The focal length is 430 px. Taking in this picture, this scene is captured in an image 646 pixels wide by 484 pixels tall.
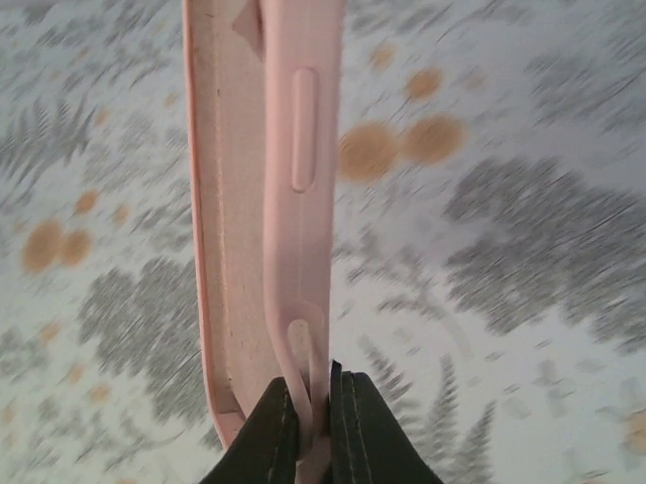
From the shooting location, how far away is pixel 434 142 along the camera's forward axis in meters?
0.247

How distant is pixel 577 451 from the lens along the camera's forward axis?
7.08 inches

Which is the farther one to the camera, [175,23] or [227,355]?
[175,23]

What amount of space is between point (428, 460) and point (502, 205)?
0.129 m

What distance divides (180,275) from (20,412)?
0.162 m

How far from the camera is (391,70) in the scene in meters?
0.273

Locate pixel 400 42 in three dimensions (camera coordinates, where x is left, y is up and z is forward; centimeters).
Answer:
(-4.9, 12.7, 27.7)

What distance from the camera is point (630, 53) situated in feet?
0.724

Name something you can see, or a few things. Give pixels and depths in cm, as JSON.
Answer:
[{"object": "empty pink phone case", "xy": [236, 202], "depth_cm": 14.2}]

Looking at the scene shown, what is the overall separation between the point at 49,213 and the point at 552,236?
0.377m

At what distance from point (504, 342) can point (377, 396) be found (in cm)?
14.5

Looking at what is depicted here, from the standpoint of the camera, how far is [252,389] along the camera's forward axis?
0.482ft

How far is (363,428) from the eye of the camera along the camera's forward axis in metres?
0.068

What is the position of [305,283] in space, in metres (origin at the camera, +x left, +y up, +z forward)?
(0.003, -0.007, 0.075)

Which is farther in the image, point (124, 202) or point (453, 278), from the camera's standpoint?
point (124, 202)

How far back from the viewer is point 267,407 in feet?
0.247

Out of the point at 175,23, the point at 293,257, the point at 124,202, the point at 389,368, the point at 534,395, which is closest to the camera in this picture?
the point at 293,257

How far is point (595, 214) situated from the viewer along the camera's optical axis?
0.205 meters
